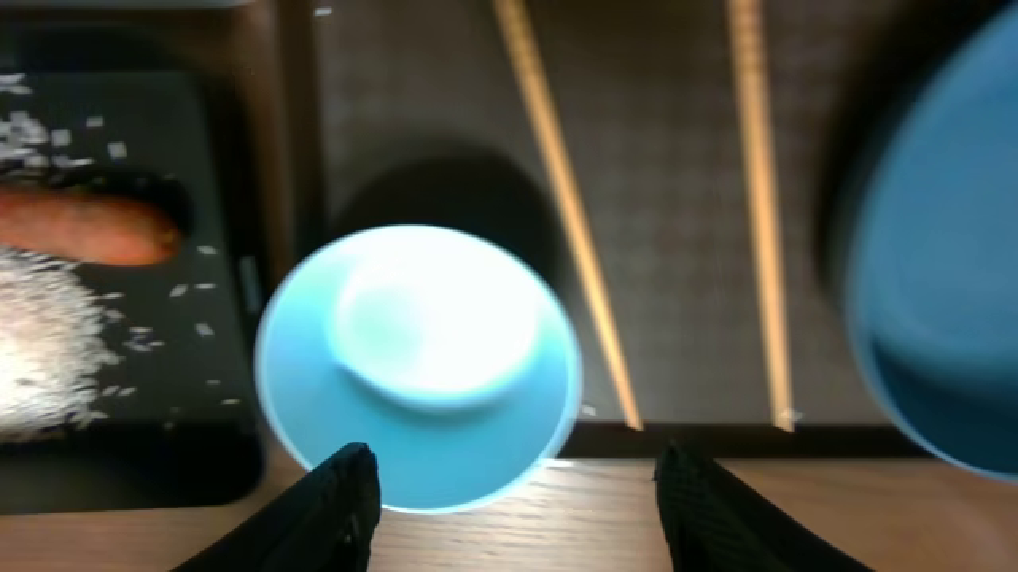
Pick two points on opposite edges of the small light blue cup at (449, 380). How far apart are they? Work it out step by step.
Physical span ~ 12.1 cm
Endpoints: (275, 295), (566, 438)
Span in the image = sqrt((566 - 275)**2 + (438 - 295)**2) = 324 px
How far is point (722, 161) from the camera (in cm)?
21.8
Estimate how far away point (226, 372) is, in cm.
24.1
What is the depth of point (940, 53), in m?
0.209
